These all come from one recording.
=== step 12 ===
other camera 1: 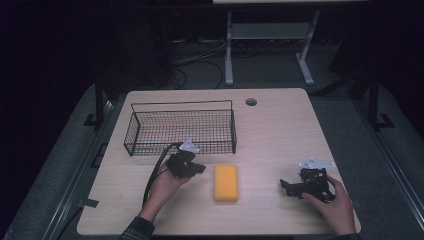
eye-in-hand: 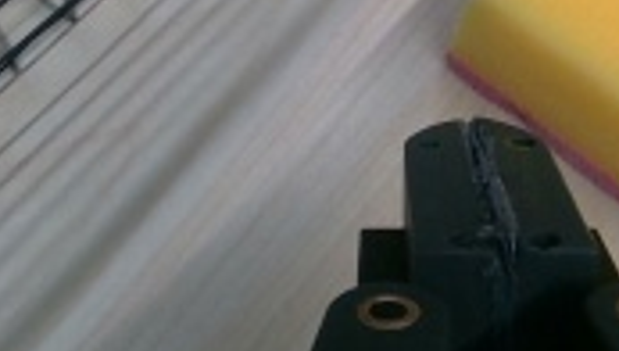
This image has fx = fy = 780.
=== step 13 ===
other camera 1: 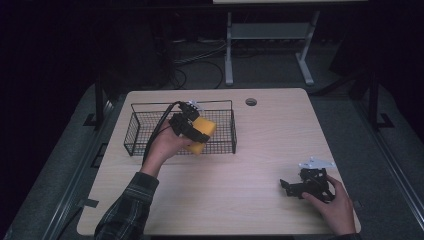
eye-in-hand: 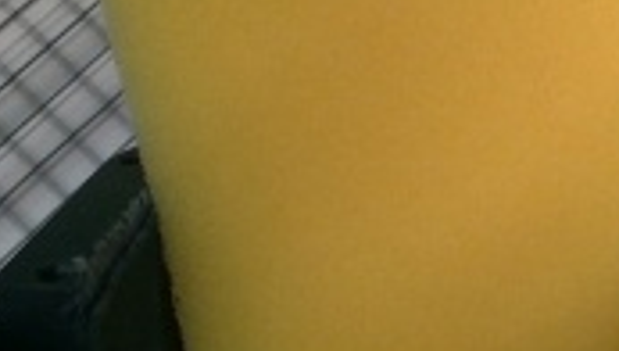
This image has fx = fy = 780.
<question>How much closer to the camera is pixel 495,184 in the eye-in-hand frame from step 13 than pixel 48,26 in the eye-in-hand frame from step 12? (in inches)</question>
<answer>3.1</answer>
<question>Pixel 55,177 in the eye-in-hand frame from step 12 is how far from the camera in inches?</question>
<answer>5.7</answer>
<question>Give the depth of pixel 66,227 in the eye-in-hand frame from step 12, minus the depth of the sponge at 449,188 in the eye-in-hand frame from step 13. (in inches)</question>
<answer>2.6</answer>
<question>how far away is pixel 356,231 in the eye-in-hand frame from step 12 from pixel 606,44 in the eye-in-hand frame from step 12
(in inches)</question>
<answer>2.2</answer>
